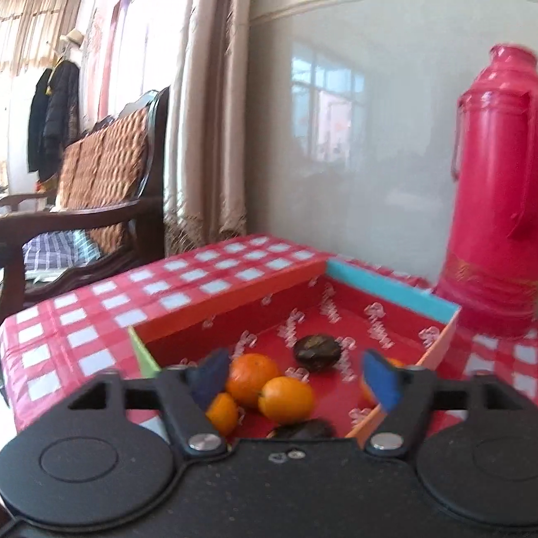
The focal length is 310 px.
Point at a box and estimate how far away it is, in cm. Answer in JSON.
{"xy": [365, 309], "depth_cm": 34.6}
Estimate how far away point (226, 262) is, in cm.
50.4
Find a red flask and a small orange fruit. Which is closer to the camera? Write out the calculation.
Red flask: at (510, 152), depth ≈ 24.7 cm
Small orange fruit: at (287, 398), depth ≈ 18.1 cm
Compare the depths: 18.1 < 24.7
Answer: small orange fruit
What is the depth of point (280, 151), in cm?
63.6
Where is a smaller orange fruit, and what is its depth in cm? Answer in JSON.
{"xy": [222, 411], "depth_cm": 18.4}
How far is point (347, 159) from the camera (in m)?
0.545
